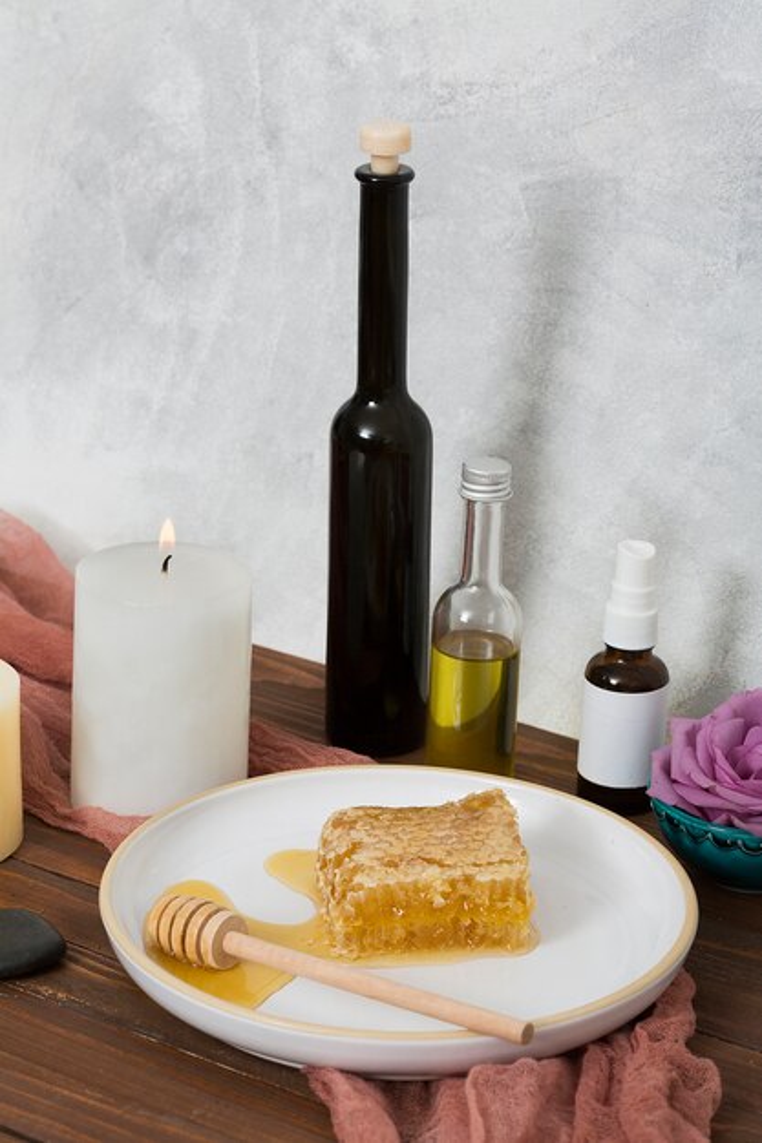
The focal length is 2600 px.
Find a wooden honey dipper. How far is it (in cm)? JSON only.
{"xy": [234, 944], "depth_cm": 101.9}
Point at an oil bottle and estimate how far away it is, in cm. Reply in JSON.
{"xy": [477, 639], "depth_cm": 119.2}
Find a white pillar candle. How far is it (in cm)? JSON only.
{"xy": [159, 676], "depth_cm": 113.7}
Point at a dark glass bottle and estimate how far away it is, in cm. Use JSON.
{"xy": [381, 506], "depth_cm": 119.1}
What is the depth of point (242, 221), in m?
1.298
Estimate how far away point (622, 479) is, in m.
1.218
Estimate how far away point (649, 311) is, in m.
1.184
